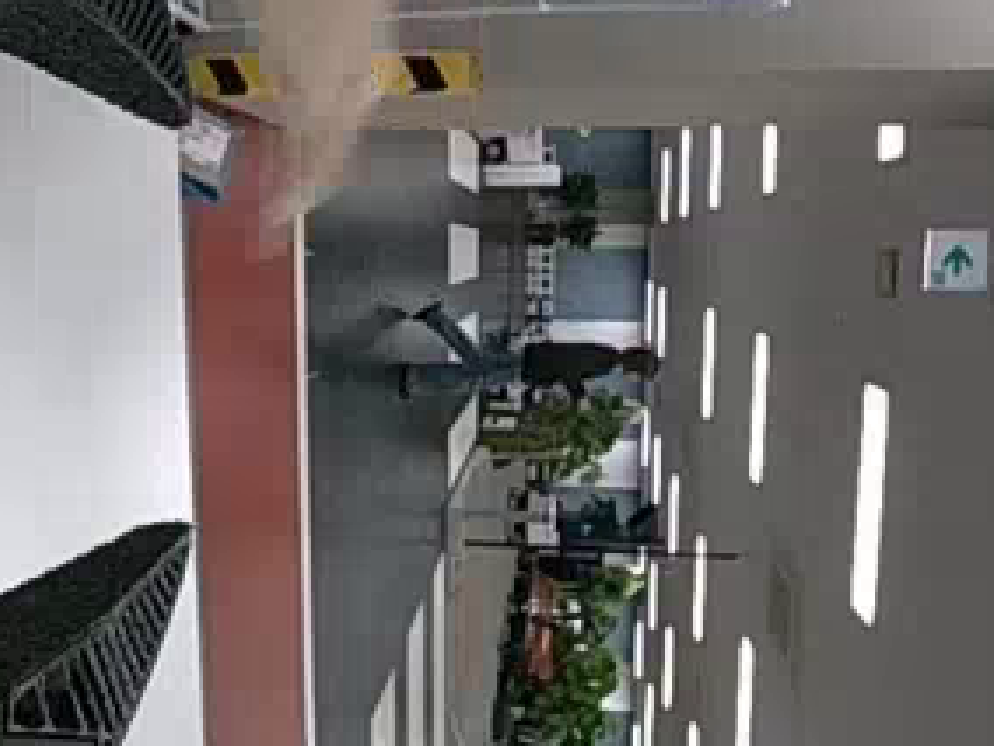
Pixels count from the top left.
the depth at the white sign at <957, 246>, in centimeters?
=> 280 cm from the camera.
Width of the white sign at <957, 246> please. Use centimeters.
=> The white sign at <957, 246>: about 22 cm.
